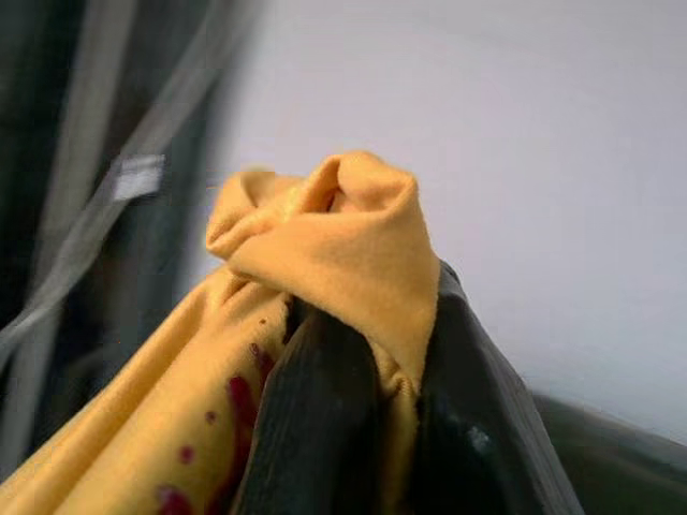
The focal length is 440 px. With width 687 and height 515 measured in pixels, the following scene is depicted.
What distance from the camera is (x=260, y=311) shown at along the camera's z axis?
82mm

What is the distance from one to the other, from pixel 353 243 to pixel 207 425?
0.036 metres

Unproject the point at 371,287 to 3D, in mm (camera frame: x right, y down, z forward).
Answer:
(4, 6, 64)

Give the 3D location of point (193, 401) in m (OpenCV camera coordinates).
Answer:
(-0.024, 0.025, 0.069)

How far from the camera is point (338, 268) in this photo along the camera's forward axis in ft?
0.213

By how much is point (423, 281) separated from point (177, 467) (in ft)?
0.151

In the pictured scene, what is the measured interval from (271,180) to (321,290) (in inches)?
1.73

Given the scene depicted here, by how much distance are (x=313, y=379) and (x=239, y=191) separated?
5.4 centimetres

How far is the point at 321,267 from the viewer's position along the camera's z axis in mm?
66

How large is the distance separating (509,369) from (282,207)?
48 mm

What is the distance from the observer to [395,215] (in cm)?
6.8

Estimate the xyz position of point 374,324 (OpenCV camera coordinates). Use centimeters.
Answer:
(0.5, 1.1, 6.1)

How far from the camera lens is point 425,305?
0.218 feet

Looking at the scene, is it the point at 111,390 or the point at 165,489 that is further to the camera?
the point at 111,390

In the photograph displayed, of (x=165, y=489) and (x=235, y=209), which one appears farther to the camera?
(x=235, y=209)

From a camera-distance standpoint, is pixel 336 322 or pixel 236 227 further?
pixel 236 227

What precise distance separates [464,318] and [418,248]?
1.3 centimetres

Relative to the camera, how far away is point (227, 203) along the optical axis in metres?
0.099

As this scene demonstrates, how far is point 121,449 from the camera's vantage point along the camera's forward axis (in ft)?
0.225

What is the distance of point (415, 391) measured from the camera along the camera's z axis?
6.2 cm

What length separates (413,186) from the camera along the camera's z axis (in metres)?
0.071
